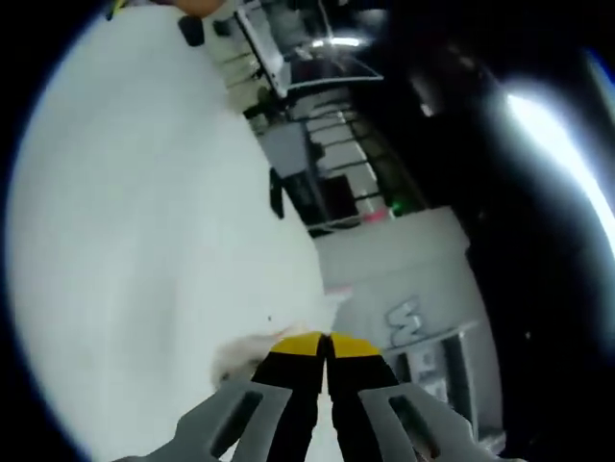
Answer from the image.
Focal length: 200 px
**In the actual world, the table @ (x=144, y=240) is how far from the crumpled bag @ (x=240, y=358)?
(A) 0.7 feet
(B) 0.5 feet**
(A) 0.7 feet

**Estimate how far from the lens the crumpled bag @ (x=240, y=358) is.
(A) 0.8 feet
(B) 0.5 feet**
(A) 0.8 feet

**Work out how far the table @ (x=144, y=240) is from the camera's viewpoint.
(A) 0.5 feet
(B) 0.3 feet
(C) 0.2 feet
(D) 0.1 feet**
(A) 0.5 feet

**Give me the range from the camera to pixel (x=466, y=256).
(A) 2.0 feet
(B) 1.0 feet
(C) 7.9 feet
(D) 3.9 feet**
(C) 7.9 feet

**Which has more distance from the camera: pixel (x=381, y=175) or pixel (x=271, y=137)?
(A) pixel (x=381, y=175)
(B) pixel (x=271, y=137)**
(A) pixel (x=381, y=175)

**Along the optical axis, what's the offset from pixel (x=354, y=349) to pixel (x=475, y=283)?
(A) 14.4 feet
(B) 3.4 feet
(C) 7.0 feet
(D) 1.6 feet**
(C) 7.0 feet

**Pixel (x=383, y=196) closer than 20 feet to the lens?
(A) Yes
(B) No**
(A) Yes

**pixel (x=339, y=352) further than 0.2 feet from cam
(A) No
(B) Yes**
(B) Yes

